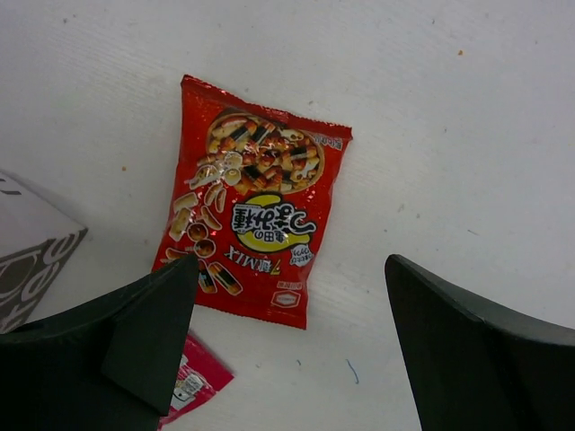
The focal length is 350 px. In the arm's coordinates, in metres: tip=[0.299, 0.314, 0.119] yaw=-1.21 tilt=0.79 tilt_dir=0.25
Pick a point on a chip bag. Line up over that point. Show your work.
Chip bag: at (252, 233)
Spot straight below the gripper: (279, 238)
Error right in the picture ≈ -0.017 m
Error up in the picture ≈ 0.003 m
Picture right, in the arm's axes = (cos(yaw), sin(yaw)) = (cos(-1.21), sin(-1.21)) = (0.353, -0.936)
Picture up, in the arm's axes = (-sin(yaw), cos(yaw)) = (0.936, 0.353)
Move = error right * picture right + error up * picture up = -0.017 * (0.353, -0.936) + 0.003 * (0.936, 0.353) = (-0.003, 0.017) m
Goal = tip + move = (0.299, 0.314) + (-0.003, 0.017) = (0.296, 0.331) m
Distance to move = sqrt((-0.003)^2 + 0.017^2) = 0.017 m
Lined up before moving (within 0.02 m)? 0.017 < 0.02, so yes
